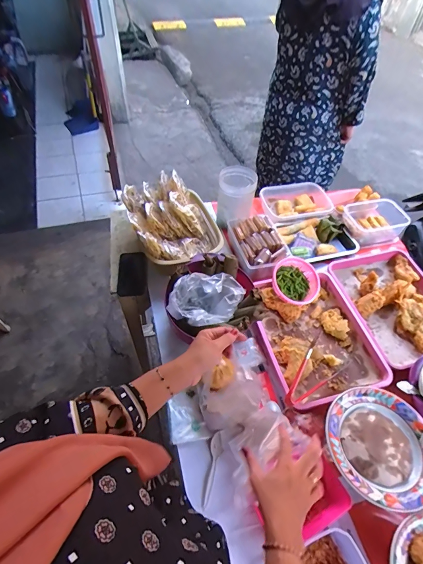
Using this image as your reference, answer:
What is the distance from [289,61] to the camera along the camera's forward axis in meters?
1.241

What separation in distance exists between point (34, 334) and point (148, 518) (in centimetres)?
160.1

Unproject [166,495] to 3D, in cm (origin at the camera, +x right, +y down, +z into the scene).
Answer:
(-6.2, 29.2, 42.5)

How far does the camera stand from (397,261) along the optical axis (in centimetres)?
97.6

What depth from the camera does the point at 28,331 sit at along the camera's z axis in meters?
1.643

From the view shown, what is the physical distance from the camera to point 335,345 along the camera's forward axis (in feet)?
2.759

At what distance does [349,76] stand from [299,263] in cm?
85.5

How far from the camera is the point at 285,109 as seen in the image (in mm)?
1377

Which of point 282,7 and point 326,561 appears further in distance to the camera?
point 282,7

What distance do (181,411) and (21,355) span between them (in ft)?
4.081

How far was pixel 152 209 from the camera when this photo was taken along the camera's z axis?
0.957 m

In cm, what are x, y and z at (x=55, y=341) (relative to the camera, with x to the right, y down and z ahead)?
(-80.8, 30.5, 160.2)

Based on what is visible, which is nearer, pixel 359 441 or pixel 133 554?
pixel 133 554

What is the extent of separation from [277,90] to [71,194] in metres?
1.703

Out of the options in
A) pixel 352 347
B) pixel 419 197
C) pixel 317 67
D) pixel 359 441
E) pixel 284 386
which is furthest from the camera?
pixel 419 197

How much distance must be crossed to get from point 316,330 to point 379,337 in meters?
0.173

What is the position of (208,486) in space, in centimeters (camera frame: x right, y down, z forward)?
(-0.7, 41.5, 62.9)

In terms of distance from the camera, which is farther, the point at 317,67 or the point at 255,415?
the point at 317,67

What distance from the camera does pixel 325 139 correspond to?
143.1 centimetres

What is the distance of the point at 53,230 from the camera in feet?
7.056

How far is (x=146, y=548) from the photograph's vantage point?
0.251 metres

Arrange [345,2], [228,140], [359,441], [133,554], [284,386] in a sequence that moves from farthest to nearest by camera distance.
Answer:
[228,140], [345,2], [284,386], [359,441], [133,554]

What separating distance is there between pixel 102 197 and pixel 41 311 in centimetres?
99.9
